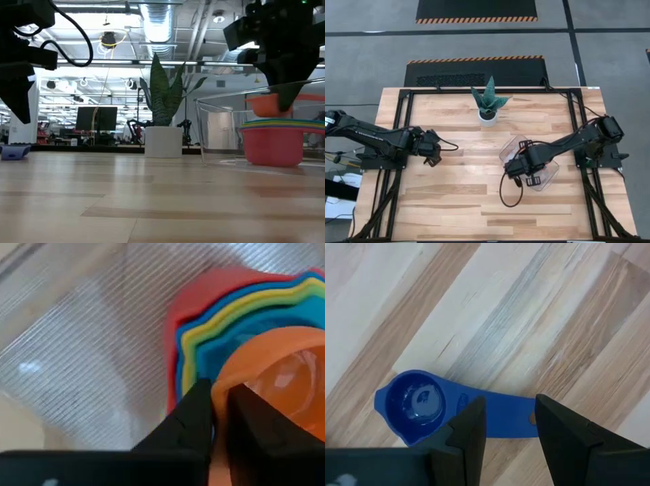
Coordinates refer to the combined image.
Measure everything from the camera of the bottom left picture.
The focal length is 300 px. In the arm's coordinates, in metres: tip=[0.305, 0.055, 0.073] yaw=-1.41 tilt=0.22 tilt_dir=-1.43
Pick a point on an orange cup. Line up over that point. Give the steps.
Orange cup: at (320, 389)
Where the gripper would land: (173, 324)
Error right in the image ≈ 0.056 m
Error up in the image ≈ -0.013 m
Image right, in the arm's axes = (cos(yaw), sin(yaw)) = (cos(-1.41), sin(-1.41)) = (0.160, -0.987)
Image up, in the arm's axes = (-sin(yaw), cos(yaw)) = (0.987, 0.160)
Move = error right × image right + error up × image up = 0.056 × (0.160, -0.987) + (-0.013) × (0.987, 0.160) = (-0.004, -0.057) m
Goal = tip + move = (0.305, 0.055) + (-0.004, -0.057) = (0.301, -0.002) m
Distance to move = √((-0.004)² + (-0.057)²) = 0.057 m
Lined up to begin with (within 0.02 m)? 0.057 ≥ 0.02, so no
